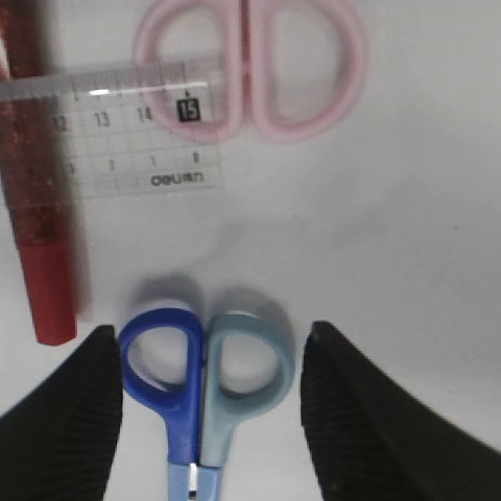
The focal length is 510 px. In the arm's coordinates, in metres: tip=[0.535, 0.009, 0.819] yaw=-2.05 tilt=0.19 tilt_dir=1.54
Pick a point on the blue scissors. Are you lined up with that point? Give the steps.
Blue scissors: at (203, 370)
Where the gripper would land: (222, 275)
Gap right in the picture ≈ -0.004 m
Gap up in the picture ≈ -0.030 m
Picture right, in the arm's axes = (cos(yaw), sin(yaw)) = (cos(-2.05), sin(-2.05)) = (-0.461, -0.887)
Picture up, in the arm's axes = (-sin(yaw), cos(yaw)) = (0.887, -0.461)
Move = gap right · picture right + gap up · picture up = -0.004 · (-0.461, -0.887) + (-0.030) · (0.887, -0.461) = (-0.025, 0.017) m
Target = tip + move = (0.535, 0.009) + (-0.025, 0.017) = (0.510, 0.026) m
Distance to move = √((-0.025)² + 0.017²) = 0.030 m
Lined up (within 0.02 m)? 0.030 ≥ 0.02, so no
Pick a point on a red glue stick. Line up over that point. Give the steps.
Red glue stick: at (28, 177)
Where the gripper would land: (222, 275)
Gap right in the picture ≈ -0.047 m
Gap up in the picture ≈ 0.031 m
Picture right, in the arm's axes = (cos(yaw), sin(yaw)) = (cos(-2.05), sin(-2.05)) = (-0.461, -0.887)
Picture up, in the arm's axes = (-sin(yaw), cos(yaw)) = (0.887, -0.461)
Move = gap right · picture right + gap up · picture up = -0.047 · (-0.461, -0.887) + 0.031 · (0.887, -0.461) = (0.049, 0.027) m
Target = tip + move = (0.535, 0.009) + (0.049, 0.027) = (0.584, 0.036) m
Distance to move = √(0.049² + 0.027²) = 0.056 m
Already lined up (within 0.02 m)? 0.056 ≥ 0.02, so no
